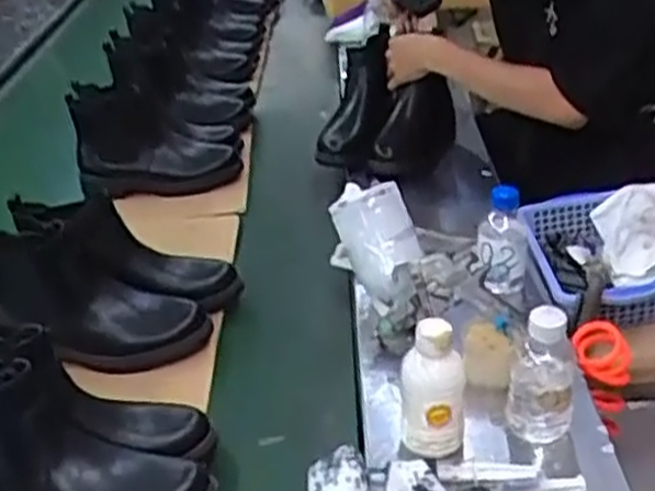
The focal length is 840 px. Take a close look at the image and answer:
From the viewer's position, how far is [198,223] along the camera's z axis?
130.0 cm

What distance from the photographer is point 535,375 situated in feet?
2.576

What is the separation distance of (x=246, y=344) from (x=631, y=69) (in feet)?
2.510

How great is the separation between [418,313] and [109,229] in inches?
15.15

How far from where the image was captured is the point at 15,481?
70.3cm

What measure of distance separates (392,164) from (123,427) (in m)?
0.632

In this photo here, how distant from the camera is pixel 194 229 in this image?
1.313 metres

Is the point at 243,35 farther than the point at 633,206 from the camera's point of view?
Yes

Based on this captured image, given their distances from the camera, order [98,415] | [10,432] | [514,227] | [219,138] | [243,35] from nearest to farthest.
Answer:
[10,432], [98,415], [514,227], [219,138], [243,35]

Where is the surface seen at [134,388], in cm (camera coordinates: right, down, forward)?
(-22.3, 16.5, 98.0)

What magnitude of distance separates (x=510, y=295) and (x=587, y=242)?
197 mm

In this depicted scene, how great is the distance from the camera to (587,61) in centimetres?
128.2

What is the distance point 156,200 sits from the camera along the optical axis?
133.4cm

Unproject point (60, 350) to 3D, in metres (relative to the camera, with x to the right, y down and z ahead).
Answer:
(-0.298, 0.117, 0.953)

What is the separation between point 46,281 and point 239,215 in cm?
40.3

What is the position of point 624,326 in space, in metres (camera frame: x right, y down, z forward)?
(0.361, 0.098, 1.014)

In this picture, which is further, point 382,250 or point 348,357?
point 348,357

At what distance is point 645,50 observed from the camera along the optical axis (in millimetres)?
1334

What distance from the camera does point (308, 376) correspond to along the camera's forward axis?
1.057 m

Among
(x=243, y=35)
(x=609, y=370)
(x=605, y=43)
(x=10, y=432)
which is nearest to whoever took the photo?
(x=10, y=432)

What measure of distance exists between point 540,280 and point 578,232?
0.632 feet

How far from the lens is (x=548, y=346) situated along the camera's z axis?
0.758 metres
